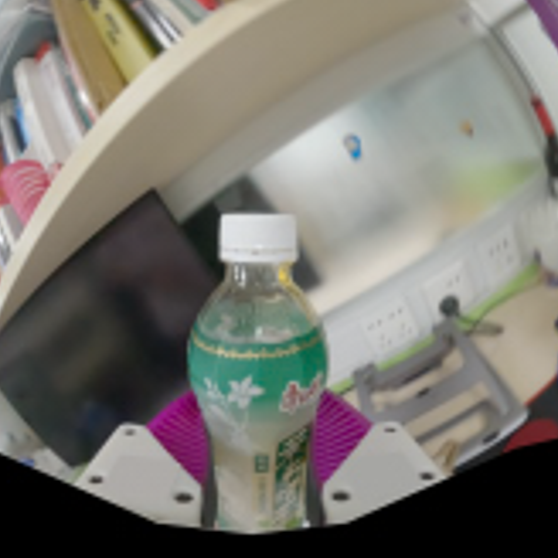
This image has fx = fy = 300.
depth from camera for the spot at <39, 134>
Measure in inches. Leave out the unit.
8.3
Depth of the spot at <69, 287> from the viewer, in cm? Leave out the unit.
37.5
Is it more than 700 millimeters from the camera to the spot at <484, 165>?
nope
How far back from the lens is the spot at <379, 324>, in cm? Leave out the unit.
44.8
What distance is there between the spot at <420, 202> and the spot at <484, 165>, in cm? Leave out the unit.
14.4
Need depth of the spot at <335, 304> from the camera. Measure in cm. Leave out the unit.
48.8
